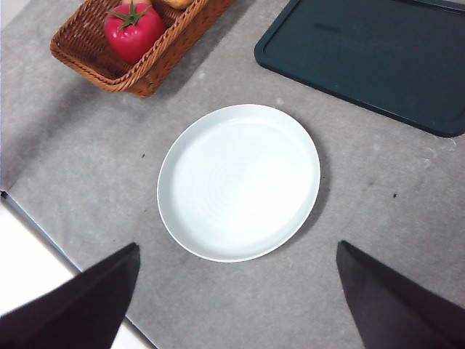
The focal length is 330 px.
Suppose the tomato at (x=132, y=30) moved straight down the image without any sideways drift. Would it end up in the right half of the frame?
No
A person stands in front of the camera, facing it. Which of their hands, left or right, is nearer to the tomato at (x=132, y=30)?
Right
